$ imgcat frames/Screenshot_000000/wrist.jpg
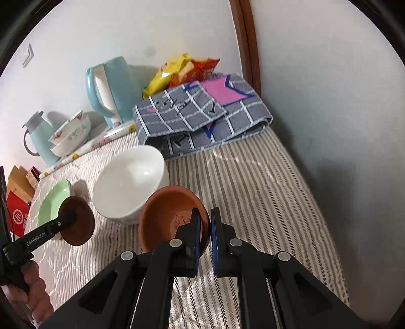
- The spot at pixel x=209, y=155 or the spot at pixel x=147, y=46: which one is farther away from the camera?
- The spot at pixel x=147, y=46
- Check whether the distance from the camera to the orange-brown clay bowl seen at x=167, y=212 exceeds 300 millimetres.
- No
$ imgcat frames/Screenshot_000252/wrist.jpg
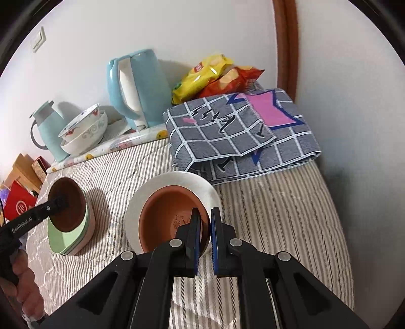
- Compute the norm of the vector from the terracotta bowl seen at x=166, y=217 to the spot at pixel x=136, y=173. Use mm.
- Roughly 197 millimetres
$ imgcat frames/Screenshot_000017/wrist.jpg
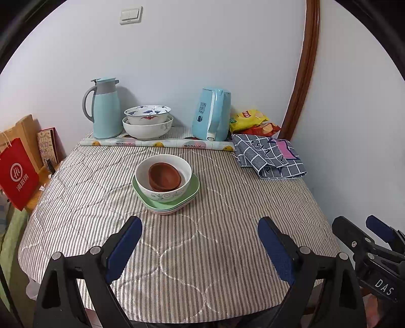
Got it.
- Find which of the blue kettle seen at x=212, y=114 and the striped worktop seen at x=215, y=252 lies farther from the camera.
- The blue kettle
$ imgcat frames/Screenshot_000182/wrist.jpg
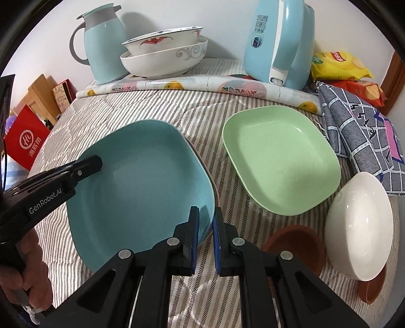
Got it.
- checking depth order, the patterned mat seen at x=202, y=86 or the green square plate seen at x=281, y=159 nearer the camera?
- The green square plate
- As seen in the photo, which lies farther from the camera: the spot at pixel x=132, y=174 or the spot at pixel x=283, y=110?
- The spot at pixel x=283, y=110
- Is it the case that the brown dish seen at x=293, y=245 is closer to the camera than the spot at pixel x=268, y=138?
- Yes
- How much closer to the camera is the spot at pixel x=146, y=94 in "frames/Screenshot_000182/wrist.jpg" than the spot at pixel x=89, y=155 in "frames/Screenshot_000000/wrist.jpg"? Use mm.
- 103 millimetres
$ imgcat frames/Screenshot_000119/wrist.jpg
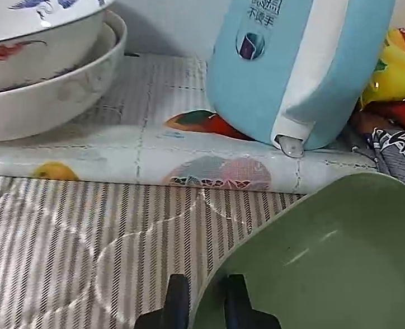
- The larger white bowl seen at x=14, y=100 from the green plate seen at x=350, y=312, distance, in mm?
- Roughly 229 millimetres
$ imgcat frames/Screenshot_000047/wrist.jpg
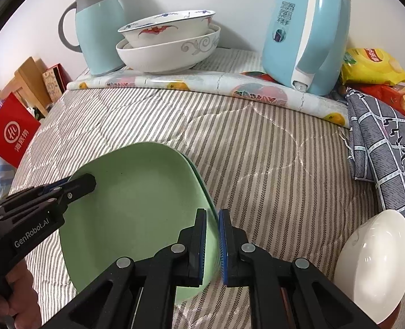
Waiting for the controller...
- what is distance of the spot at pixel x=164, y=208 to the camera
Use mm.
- Roughly 156 millimetres
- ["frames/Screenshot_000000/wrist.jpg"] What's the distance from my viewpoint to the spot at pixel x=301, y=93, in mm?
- Roughly 283 millimetres
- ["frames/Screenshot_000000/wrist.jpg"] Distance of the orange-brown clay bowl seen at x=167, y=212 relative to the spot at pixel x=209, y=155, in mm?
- Roughly 150 millimetres
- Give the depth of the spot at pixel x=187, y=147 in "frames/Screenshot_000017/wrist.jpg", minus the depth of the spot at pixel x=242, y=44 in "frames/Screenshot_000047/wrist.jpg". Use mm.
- 200 millimetres
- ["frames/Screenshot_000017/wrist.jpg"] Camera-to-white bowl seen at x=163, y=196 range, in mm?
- Roughly 291 millimetres
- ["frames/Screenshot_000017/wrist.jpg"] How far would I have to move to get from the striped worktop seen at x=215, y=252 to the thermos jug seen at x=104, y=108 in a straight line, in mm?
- Roughly 577 millimetres
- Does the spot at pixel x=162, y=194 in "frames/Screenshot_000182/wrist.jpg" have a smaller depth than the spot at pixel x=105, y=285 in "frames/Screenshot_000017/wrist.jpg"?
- No
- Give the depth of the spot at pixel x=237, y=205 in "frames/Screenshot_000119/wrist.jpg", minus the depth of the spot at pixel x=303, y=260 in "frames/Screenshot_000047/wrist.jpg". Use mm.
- 207 millimetres
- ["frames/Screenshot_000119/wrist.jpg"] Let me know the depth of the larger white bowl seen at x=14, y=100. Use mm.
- Roughly 196 millimetres
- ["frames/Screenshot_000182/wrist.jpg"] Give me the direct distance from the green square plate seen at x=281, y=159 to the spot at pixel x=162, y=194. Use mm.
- Roughly 151 millimetres
